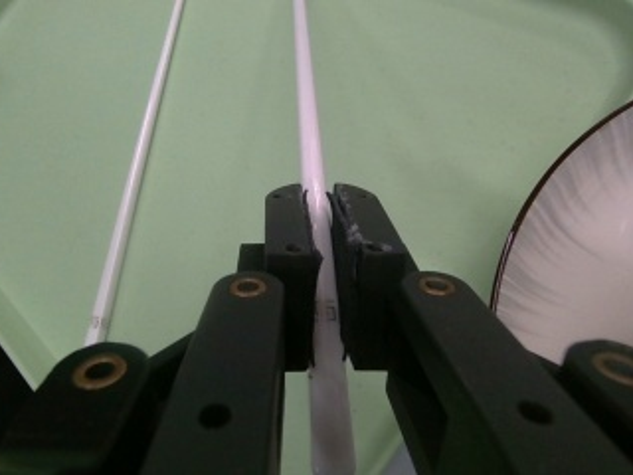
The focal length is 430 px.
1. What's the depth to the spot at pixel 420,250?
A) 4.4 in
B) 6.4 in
B
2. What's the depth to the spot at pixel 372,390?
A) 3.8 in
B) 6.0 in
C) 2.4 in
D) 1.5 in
B
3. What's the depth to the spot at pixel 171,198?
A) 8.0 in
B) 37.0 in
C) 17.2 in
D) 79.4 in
A
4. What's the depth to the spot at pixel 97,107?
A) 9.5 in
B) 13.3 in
A
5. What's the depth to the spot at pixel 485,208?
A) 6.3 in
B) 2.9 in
A
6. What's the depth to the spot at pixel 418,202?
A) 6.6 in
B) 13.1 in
A
